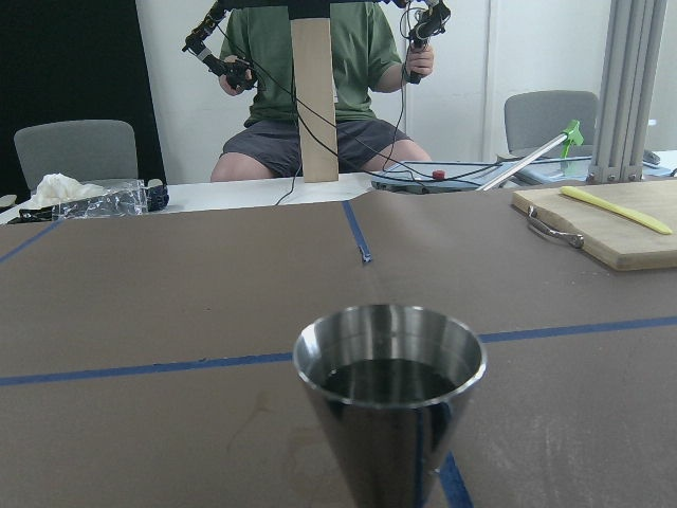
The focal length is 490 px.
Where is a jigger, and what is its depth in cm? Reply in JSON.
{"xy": [388, 373], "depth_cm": 13.7}
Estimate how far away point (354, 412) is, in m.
0.11
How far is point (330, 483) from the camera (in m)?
0.23
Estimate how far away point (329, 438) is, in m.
0.12
